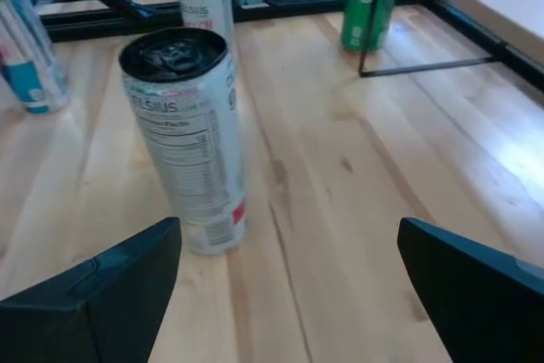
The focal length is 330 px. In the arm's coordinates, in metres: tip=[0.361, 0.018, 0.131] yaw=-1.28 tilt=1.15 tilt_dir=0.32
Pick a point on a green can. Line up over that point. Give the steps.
Green can: pixel (357, 14)
Spot straight below the gripper: below the picture
Offset right in the picture ≈ 0.100 m
Offset up in the picture ≈ 0.394 m
Picture right, in the arm's axes = (cos(yaw), sin(yaw)) = (cos(-1.28), sin(-1.28)) = (0.287, -0.958)
Picture up, in the arm's axes = (-sin(yaw), cos(yaw)) = (0.958, 0.287)
Move = offset right · picture right + offset up · picture up = 0.100 · (0.287, -0.958) + 0.394 · (0.958, 0.287) = (0.406, 0.017) m
New position = tip + move = (0.361, 0.018) + (0.406, 0.017) = (0.767, 0.035) m
Distance to move = √(0.406² + 0.017²) = 0.406 m
Already lined up (within 0.02 m)? 0.406 ≥ 0.02, so no
